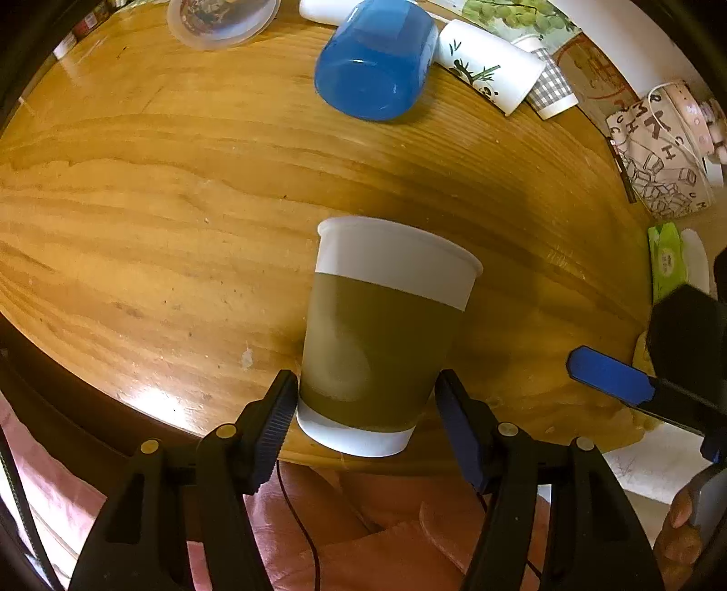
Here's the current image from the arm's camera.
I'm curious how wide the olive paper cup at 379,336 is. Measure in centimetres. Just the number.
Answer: 5.2
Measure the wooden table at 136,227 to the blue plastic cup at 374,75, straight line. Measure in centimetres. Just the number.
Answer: 16.1
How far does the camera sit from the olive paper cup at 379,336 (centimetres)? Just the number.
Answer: 8.7
